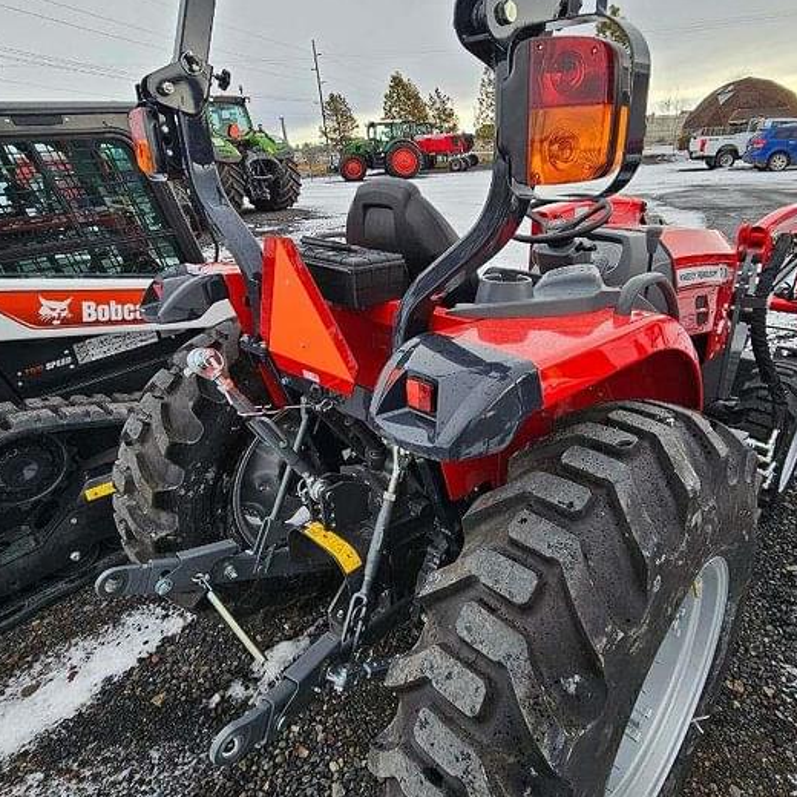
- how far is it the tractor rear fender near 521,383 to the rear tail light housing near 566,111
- 17.4 inches
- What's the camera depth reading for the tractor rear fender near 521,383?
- 47.0 inches
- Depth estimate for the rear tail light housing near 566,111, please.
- 41.7 inches
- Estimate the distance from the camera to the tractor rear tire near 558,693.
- 45.2 inches
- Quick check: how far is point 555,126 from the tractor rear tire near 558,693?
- 36.0 inches
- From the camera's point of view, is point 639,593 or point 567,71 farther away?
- Point 639,593
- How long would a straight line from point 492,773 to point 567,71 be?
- 44.0 inches
